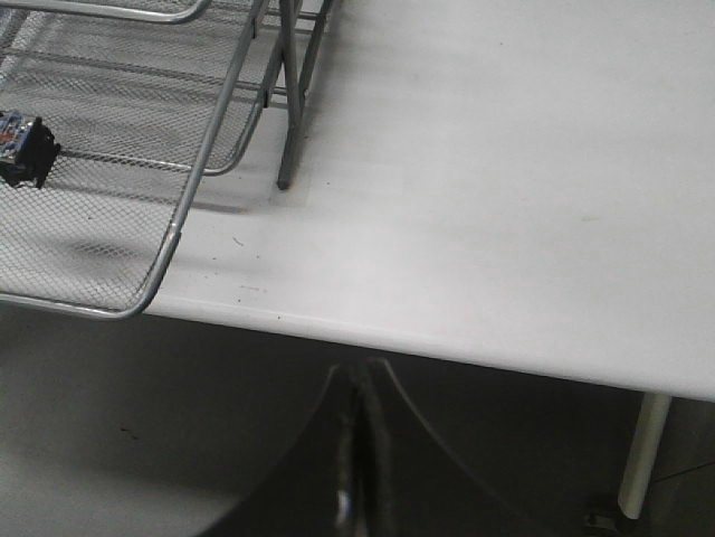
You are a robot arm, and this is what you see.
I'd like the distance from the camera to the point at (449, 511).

I'd say 6.4cm.

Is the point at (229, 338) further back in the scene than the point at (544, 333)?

Yes

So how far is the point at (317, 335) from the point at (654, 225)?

Around 27.1cm, point to point.

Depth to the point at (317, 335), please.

That's 38.9cm.

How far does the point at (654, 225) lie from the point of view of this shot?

Depth: 42.7cm.

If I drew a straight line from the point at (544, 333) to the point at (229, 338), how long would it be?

Around 88.8cm, point to point.

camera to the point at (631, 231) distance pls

That's 42.4cm.

